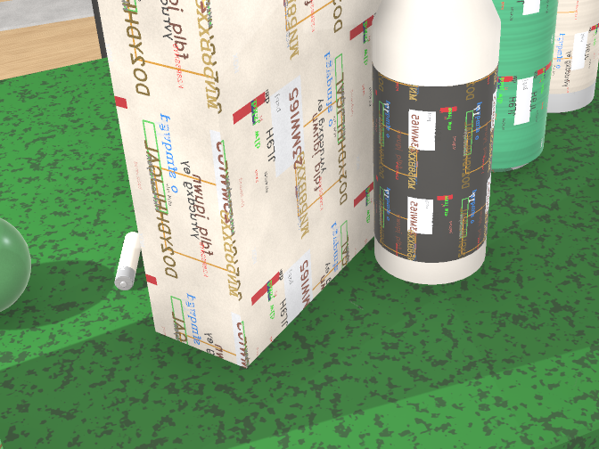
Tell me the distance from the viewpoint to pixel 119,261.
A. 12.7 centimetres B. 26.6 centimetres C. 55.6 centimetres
C
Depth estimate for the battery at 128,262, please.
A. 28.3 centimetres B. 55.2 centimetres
B
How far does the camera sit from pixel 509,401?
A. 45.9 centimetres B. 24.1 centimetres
A
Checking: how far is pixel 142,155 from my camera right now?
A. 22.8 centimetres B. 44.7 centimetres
B
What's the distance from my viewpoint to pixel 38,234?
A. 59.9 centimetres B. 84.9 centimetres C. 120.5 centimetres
A
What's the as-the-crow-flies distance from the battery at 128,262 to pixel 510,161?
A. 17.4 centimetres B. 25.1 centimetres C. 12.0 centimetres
B
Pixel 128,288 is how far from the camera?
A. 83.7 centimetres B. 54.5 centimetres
B
